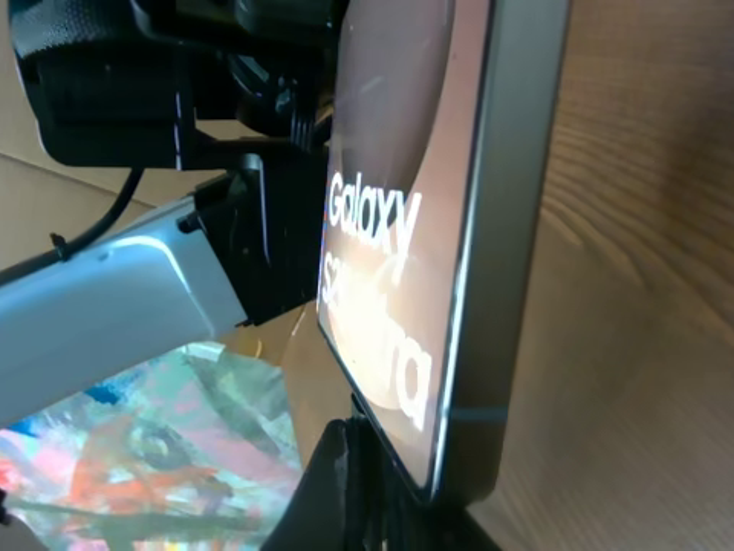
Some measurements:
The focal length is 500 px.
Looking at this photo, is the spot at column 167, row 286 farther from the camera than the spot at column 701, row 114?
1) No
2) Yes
1
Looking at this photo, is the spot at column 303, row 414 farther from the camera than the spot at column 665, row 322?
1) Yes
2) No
1
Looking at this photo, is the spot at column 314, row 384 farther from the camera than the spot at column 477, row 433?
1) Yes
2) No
1
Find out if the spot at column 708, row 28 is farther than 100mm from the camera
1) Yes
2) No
1
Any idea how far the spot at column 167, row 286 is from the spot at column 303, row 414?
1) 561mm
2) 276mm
1
